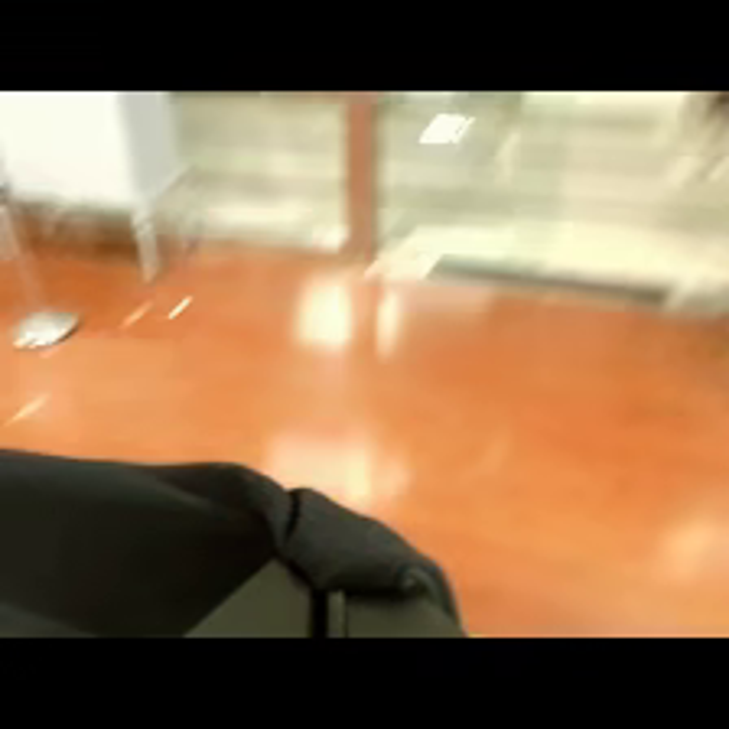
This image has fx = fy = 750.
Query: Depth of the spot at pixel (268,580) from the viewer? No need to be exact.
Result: 16 cm or so.
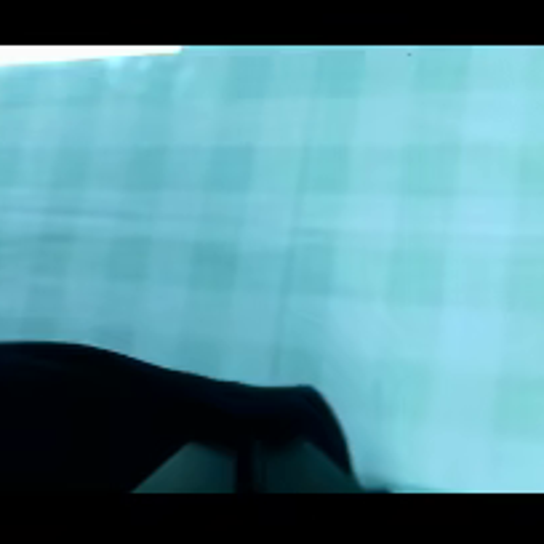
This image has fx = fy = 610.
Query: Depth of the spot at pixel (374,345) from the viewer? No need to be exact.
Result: 44 cm or so.
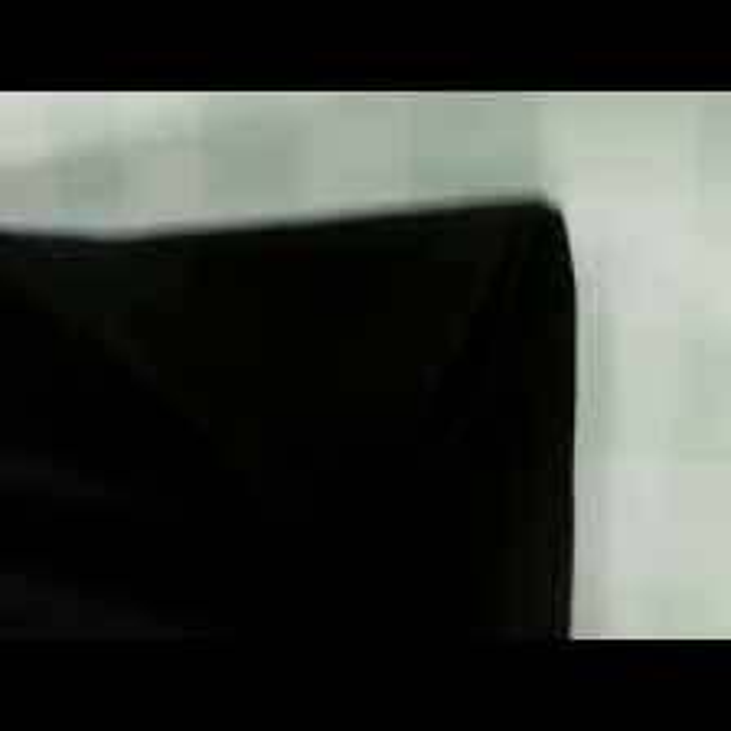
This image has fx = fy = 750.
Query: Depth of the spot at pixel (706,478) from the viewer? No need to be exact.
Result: 21 cm or so.
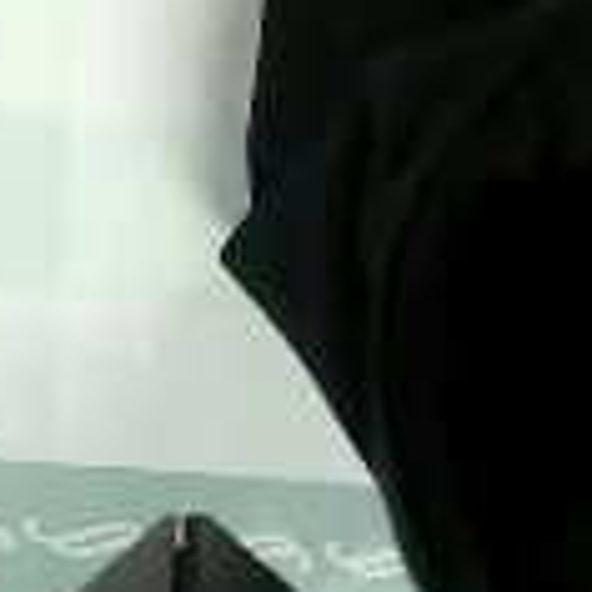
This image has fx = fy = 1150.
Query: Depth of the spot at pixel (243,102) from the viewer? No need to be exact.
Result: 25 cm or so.
